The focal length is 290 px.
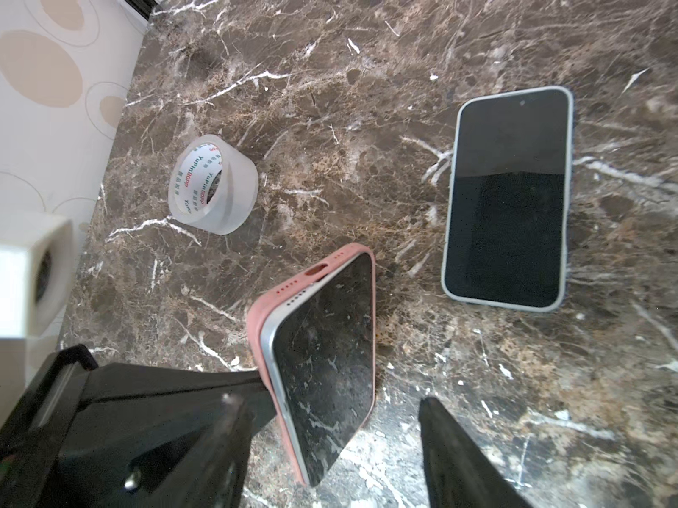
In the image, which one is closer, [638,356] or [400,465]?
[638,356]

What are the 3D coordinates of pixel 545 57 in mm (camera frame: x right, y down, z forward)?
(159, -142, 222)

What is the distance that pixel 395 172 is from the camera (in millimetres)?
259

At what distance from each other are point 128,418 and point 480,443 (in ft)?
0.677

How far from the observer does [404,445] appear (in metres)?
0.215

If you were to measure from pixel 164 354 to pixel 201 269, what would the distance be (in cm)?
10.9

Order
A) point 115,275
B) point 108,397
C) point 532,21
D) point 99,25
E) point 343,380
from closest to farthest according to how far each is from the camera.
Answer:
point 108,397 → point 343,380 → point 532,21 → point 115,275 → point 99,25

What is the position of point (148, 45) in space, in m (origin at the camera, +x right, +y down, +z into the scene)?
(-0.361, -0.366, 0.528)

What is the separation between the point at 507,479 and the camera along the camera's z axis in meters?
0.186

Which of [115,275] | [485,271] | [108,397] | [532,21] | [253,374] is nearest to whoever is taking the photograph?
[108,397]

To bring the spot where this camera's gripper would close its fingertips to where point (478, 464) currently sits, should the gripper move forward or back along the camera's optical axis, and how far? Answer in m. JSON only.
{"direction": "back", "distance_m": 0.029}

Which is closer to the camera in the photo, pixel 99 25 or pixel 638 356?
pixel 638 356

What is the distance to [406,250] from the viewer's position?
24.1cm

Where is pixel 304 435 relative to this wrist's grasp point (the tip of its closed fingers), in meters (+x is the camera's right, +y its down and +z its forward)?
(-0.017, 0.039, 0.054)

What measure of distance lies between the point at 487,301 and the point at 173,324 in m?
0.350

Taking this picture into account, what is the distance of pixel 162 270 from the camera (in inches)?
15.02

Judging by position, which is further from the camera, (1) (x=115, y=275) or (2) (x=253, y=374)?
(1) (x=115, y=275)

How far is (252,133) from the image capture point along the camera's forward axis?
352 mm

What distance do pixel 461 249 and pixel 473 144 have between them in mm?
78

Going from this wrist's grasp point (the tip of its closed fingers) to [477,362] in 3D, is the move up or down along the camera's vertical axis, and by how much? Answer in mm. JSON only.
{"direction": "down", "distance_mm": 22}

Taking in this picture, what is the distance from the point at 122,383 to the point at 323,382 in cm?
9.1

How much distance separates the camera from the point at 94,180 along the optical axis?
54.6cm

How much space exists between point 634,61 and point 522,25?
82 millimetres

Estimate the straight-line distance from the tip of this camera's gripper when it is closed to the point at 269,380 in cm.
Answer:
4.2

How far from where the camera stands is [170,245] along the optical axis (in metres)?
0.384

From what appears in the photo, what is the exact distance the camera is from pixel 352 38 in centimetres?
31.0

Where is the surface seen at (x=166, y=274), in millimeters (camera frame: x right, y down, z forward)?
(-230, 26, 376)
